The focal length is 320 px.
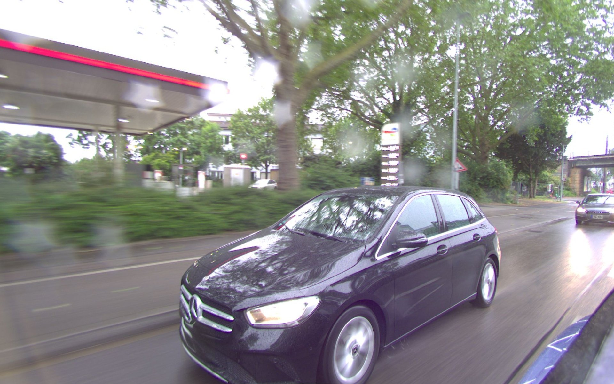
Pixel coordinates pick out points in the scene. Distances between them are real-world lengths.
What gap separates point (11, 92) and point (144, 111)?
18.7ft

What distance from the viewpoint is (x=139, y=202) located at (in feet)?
24.9

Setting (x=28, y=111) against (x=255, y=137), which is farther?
(x=255, y=137)

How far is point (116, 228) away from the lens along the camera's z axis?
6.75 m

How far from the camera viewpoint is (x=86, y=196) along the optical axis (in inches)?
269

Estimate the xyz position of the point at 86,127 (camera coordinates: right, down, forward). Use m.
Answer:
(-17.26, -4.63, 25.32)

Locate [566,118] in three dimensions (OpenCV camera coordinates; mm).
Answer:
(28010, -7115, 33753)

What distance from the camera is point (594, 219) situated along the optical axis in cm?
1423

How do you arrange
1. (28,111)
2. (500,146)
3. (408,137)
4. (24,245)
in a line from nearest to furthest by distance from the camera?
(24,245), (28,111), (408,137), (500,146)

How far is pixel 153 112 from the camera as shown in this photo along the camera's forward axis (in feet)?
60.4

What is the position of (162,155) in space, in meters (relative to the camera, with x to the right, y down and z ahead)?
(-18.44, -4.17, 41.81)

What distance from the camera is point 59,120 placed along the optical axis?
70.6 feet

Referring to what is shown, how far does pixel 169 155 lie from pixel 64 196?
37.3 metres

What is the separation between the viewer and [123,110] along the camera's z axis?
18.0 metres

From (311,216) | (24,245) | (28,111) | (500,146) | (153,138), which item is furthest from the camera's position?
(153,138)

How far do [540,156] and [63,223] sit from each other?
46109 millimetres

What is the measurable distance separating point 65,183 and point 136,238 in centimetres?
248

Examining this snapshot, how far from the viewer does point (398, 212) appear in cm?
305

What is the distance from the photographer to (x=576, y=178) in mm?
54240

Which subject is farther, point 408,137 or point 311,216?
point 408,137

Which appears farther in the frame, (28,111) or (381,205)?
(28,111)

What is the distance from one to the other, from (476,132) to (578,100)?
30.2ft

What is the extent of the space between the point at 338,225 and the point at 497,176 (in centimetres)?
2998
